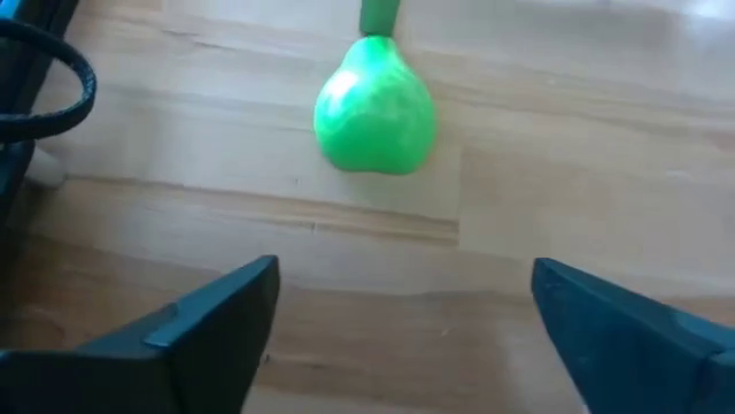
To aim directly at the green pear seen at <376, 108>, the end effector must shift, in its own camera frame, up.
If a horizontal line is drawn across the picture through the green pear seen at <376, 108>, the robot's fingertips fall below it.
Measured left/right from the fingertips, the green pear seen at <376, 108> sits 0.3 in left.
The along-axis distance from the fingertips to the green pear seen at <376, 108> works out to 1.4 in.
